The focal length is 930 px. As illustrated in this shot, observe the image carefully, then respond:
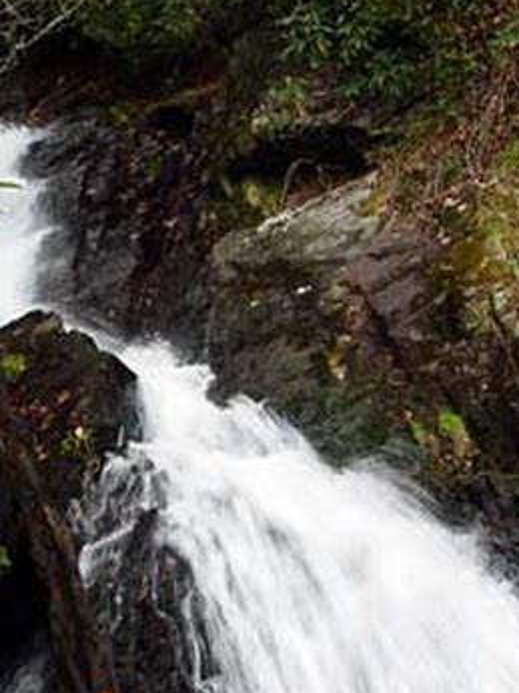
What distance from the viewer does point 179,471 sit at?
519 centimetres

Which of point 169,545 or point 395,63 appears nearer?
point 169,545

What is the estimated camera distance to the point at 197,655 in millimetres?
4161

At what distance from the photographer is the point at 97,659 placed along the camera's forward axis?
3.61 meters

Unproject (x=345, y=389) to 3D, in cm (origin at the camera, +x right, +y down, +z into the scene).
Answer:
(53, 27, 572)

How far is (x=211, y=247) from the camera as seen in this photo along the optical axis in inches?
313

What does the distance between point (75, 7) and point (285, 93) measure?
83.2 inches

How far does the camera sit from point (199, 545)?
4673 mm

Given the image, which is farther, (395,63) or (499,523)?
(395,63)

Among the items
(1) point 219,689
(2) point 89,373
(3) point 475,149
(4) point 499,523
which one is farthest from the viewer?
(3) point 475,149

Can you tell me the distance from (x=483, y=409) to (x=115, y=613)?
2.36 meters

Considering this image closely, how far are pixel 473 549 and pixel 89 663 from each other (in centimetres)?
220

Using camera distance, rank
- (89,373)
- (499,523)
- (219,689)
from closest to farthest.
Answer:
1. (219,689)
2. (499,523)
3. (89,373)

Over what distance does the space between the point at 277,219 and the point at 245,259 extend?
61 cm

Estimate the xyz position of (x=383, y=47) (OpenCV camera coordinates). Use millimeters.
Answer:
(1008, -2426, 7875)

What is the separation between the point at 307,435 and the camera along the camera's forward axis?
5.57 meters

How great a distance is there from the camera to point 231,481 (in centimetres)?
517

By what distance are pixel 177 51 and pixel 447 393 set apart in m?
6.04

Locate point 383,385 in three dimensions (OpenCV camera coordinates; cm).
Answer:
(75, 24, 563)

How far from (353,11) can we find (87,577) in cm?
549

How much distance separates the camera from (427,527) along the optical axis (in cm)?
494

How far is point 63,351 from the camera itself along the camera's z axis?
19.8 feet
